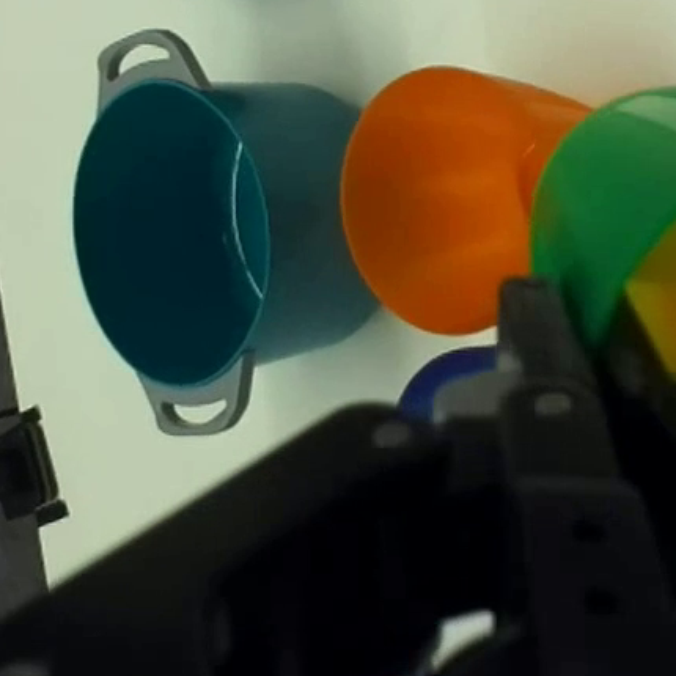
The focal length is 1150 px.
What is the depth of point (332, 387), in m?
0.485
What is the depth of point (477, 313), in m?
0.369
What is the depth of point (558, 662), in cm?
8.0
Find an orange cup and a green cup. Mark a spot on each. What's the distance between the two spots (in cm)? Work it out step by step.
Orange cup: pixel (455, 140), depth ~ 38.7 cm
Green cup: pixel (665, 143), depth ~ 17.1 cm
Gap in the image plane ~ 1.7 cm
Depth gap = 38.7 - 17.1 = 21.6 cm
Distance = sqrt(gap in the image plane**2 + depth gap**2) = sqrt(1.7**2 + 21.6**2) = 21.7 cm
